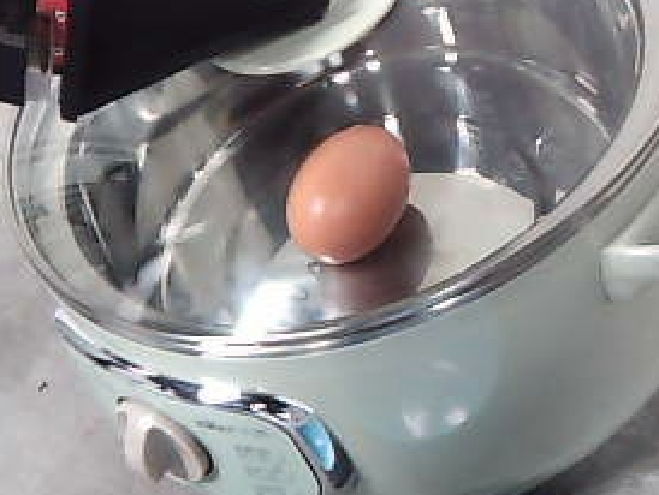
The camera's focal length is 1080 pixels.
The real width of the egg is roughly 1.7 in.
